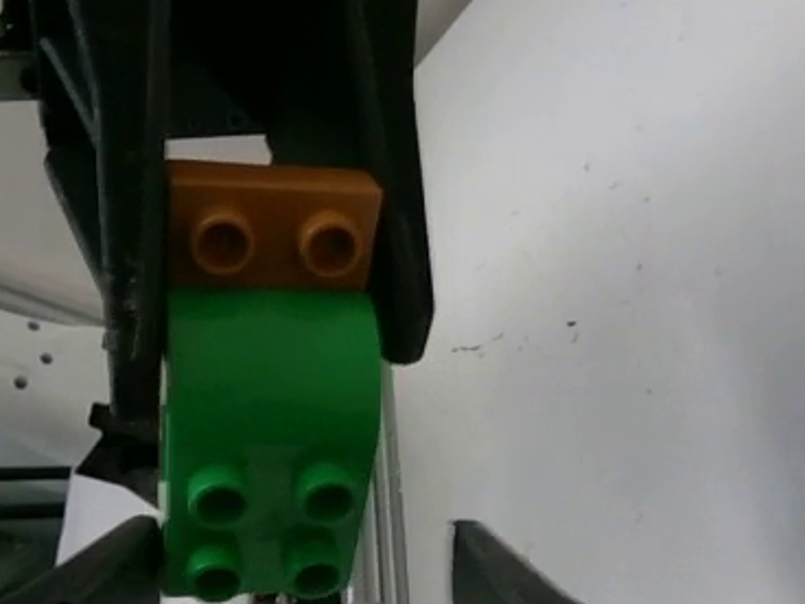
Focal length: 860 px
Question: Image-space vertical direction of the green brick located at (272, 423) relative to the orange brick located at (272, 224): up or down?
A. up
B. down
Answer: B. down

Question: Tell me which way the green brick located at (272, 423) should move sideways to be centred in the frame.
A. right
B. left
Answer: A. right

